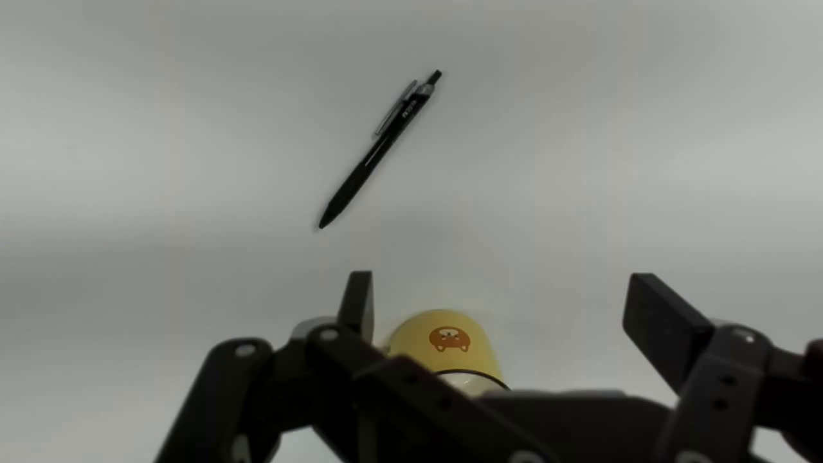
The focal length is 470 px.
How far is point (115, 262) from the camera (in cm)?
35.4
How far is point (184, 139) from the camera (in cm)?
32.1
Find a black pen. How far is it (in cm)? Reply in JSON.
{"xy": [407, 107], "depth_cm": 31.9}
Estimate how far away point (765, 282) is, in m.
0.401
